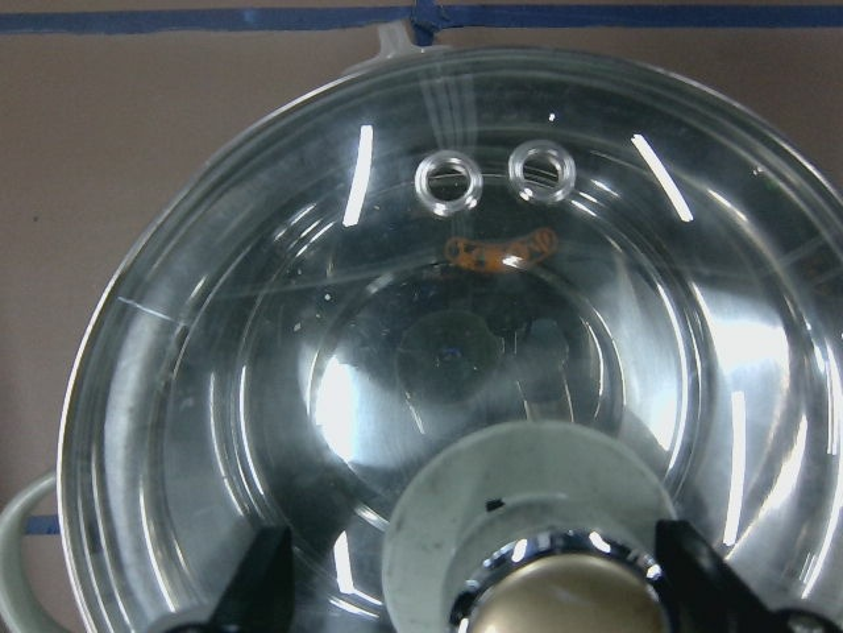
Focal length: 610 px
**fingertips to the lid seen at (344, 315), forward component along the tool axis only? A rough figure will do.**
4 in

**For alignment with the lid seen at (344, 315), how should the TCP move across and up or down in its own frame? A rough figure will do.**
left: 2 in, then up: 2 in

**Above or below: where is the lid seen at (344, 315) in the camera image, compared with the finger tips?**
above

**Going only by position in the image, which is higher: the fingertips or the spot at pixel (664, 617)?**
the fingertips

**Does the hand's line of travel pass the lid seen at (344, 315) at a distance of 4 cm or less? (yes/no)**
no

